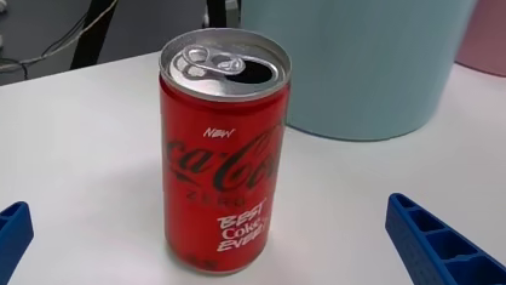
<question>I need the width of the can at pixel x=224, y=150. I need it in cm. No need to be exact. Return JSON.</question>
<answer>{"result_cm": 5}</answer>
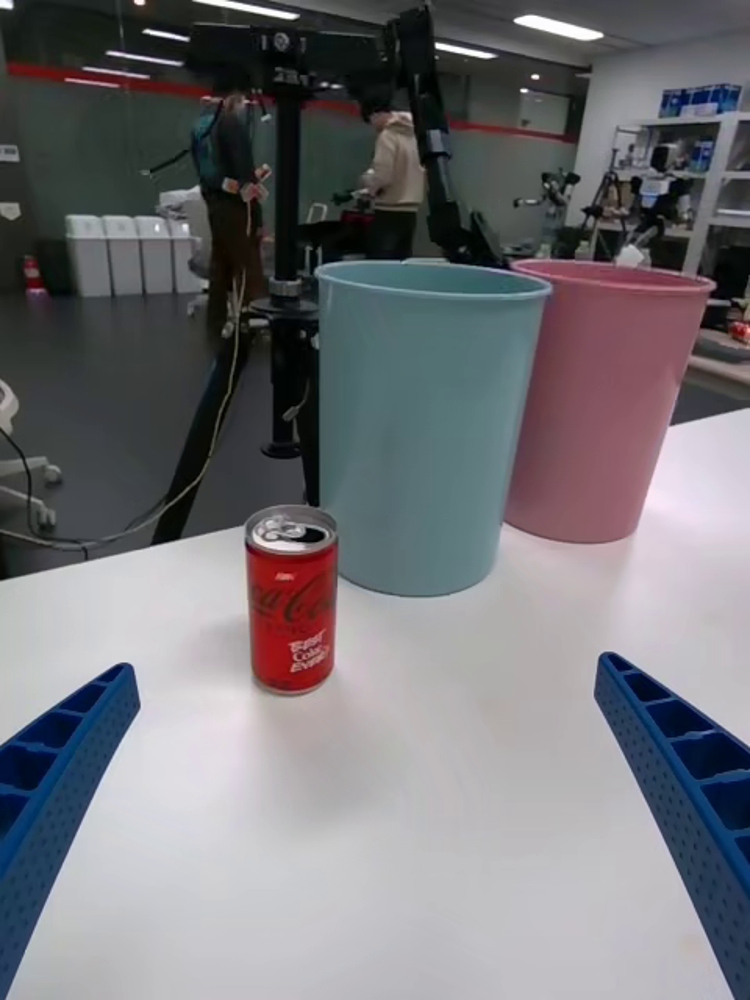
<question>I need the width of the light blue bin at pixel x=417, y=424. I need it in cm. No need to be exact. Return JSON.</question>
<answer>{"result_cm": 14}</answer>
